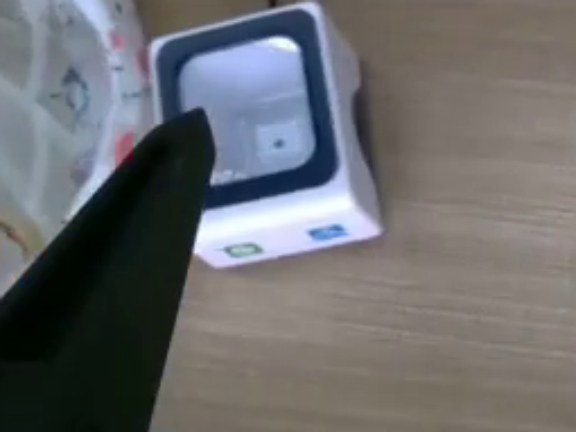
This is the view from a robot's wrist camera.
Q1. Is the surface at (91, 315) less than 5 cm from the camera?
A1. No.

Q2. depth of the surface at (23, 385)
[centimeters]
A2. Around 8.1 cm.

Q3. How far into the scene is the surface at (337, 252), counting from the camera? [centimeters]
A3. Around 36.5 cm.

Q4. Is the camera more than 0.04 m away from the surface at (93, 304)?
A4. Yes.

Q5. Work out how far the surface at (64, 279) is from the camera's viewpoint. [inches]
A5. Around 3.8 in.

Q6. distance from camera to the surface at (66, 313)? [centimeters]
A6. Around 9.4 cm.

